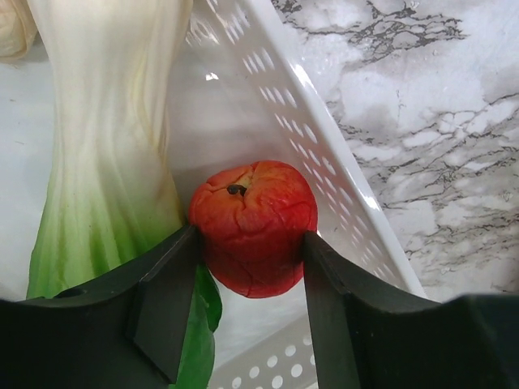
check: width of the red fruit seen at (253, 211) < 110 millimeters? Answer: yes
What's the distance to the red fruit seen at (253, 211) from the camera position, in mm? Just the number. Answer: 136
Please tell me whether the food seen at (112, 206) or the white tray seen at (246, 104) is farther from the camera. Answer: white tray
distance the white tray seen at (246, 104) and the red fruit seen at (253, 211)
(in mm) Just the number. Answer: 70
